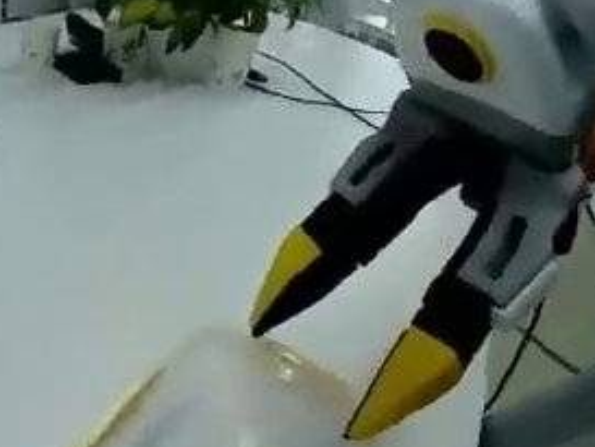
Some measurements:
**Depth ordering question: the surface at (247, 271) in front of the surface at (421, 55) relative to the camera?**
no

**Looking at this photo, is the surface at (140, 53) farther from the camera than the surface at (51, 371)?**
yes

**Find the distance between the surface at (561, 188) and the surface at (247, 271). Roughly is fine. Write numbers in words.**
two hundred seventy-one millimetres

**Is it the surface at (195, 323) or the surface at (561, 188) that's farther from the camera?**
the surface at (195, 323)

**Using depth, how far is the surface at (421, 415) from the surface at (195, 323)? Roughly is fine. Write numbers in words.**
one hundred eighty millimetres

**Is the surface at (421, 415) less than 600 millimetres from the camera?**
yes

